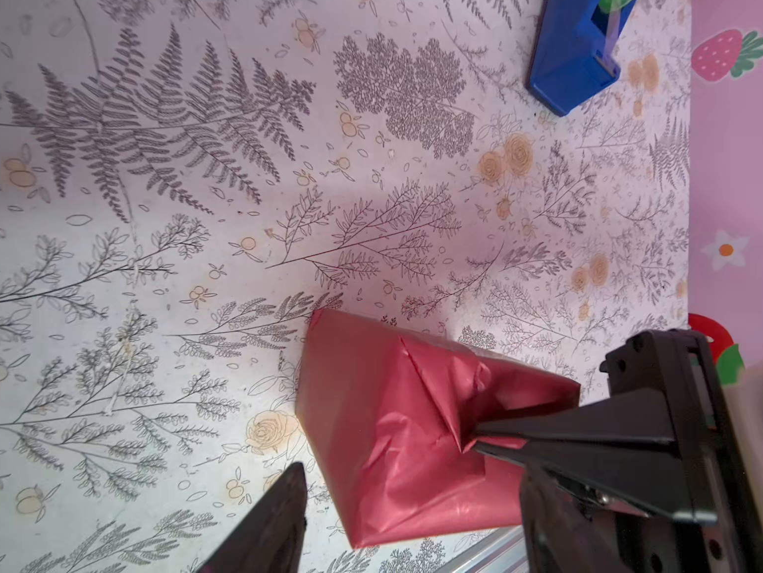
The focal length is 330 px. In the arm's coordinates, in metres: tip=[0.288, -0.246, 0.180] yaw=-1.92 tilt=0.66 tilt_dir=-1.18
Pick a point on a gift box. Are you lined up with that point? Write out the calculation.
Gift box: pixel (397, 392)
Going straight down, the gripper lands at: (294, 357)
Gap right in the picture: about 0.018 m
Gap up in the picture: about 0.010 m (as if seen from straight overhead; perspective puts the point's pixel below the landing spot)
Picture right, in the arm's axes = (cos(yaw), sin(yaw)) = (cos(-1.92), sin(-1.92)) = (-0.342, -0.940)
Picture up, in the arm's axes = (-sin(yaw), cos(yaw)) = (0.940, -0.342)
Move = gap right * picture right + gap up * picture up = 0.018 * (-0.342, -0.940) + 0.010 * (0.940, -0.342) = (0.003, -0.020) m
Target = tip + move = (0.288, -0.246) + (0.003, -0.020) = (0.291, -0.266) m
Length of the move = sqrt(0.003^2 + (-0.020)^2) = 0.02022 m
Lined up (within 0.02 m)? 0.02022 >= 0.02, so no
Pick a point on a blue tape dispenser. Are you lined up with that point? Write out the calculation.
Blue tape dispenser: pixel (589, 5)
Going straight down, the gripper lands at: (294, 357)
Gap right in the picture: about 0.243 m
Gap up in the picture: about 0.280 m
Picture right, in the arm's axes = (cos(yaw), sin(yaw)) = (cos(-1.92), sin(-1.92)) = (-0.342, -0.940)
Picture up, in the arm's axes = (-sin(yaw), cos(yaw)) = (0.940, -0.342)
Move = gap right * picture right + gap up * picture up = 0.243 * (-0.342, -0.940) + 0.280 * (0.940, -0.342) = (0.180, -0.324) m
Target = tip + move = (0.288, -0.246) + (0.180, -0.324) = (0.468, -0.570) m
Length of the move = sqrt(0.180^2 + (-0.324)^2) = 0.371 m
Lined up (within 0.02 m)? 0.371 >= 0.02, so no
